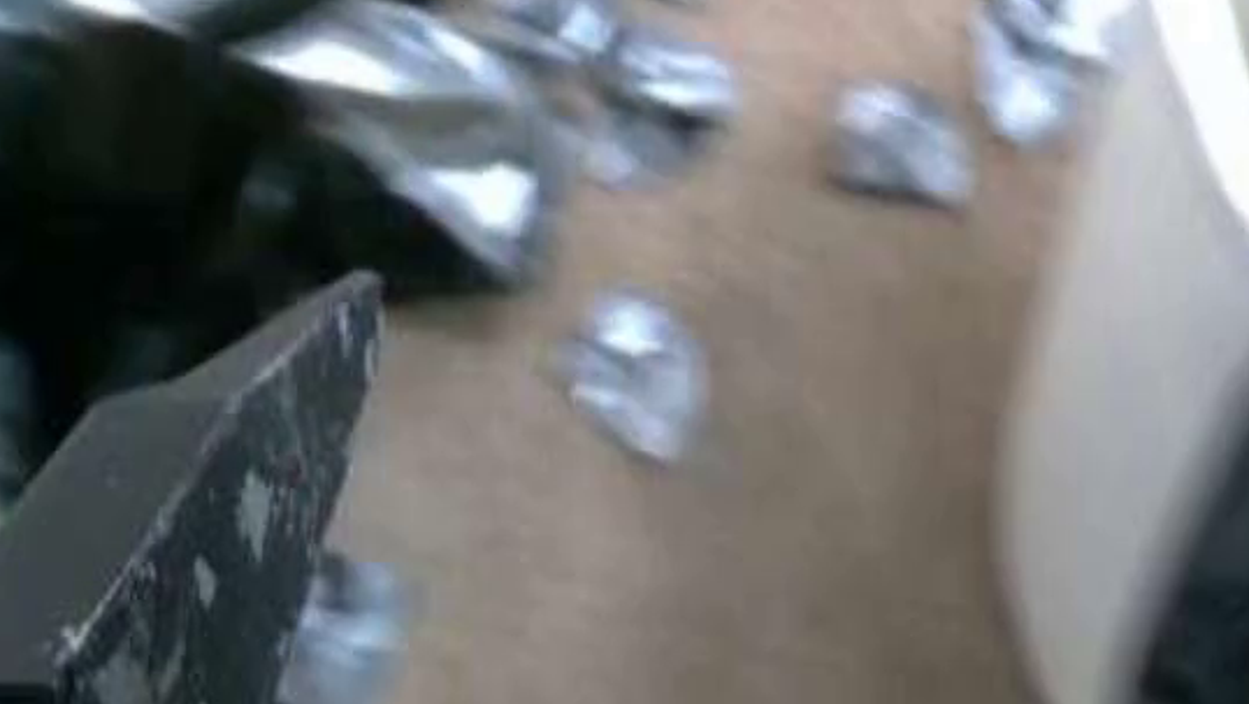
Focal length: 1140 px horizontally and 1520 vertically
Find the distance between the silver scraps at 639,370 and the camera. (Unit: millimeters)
The camera is 491 mm from the silver scraps at 639,370.

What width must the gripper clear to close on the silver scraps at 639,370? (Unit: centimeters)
6.0 cm, roughly.

